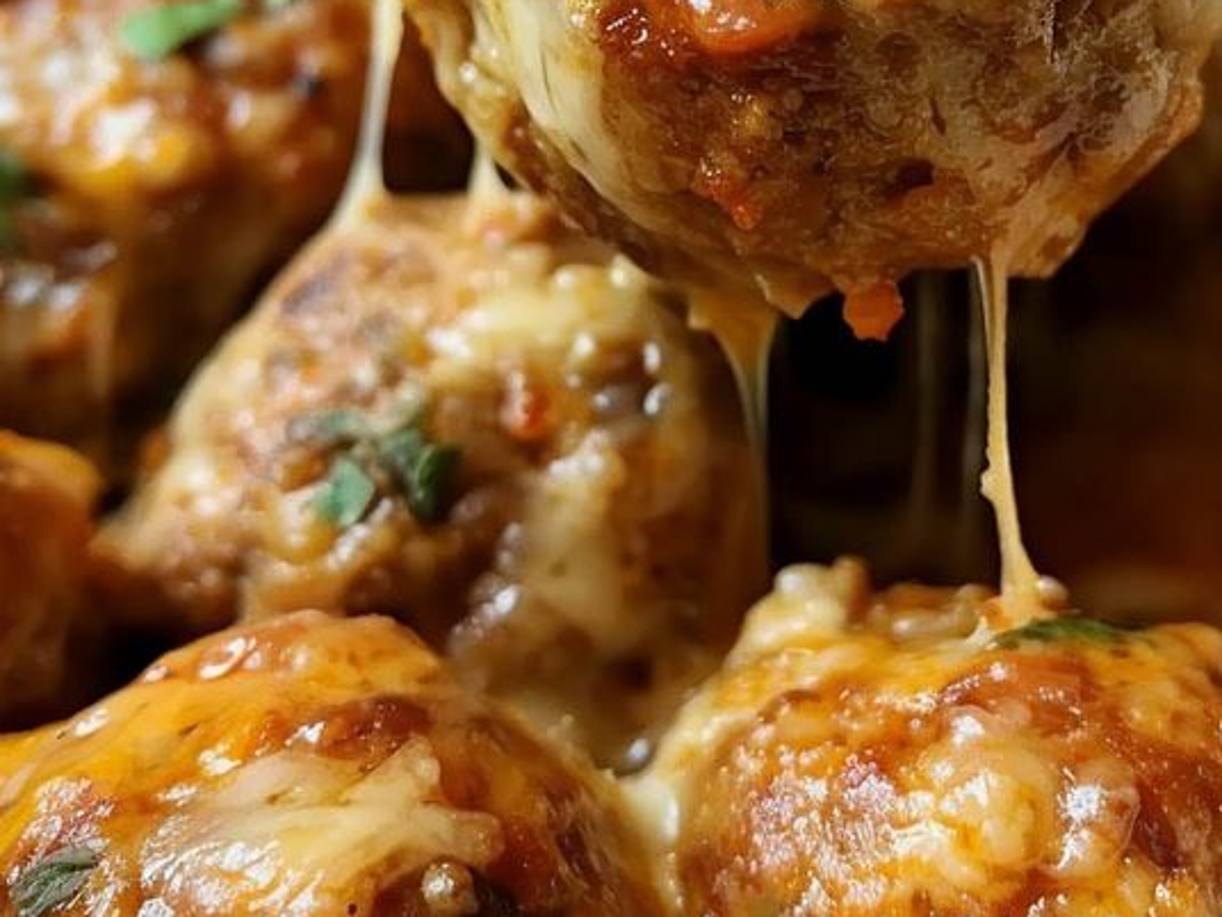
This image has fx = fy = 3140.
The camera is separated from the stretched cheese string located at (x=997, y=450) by 7 inches.
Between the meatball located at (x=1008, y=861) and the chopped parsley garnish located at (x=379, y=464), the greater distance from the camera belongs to the chopped parsley garnish.
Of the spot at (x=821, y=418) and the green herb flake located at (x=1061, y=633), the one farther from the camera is the spot at (x=821, y=418).
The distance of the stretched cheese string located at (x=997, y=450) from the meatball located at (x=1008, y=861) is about 1 inch.
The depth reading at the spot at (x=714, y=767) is 7 inches.
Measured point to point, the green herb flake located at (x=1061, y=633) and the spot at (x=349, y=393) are 2 inches apart.
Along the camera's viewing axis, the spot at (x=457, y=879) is 6 inches out.
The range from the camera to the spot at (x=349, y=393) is 7 inches.
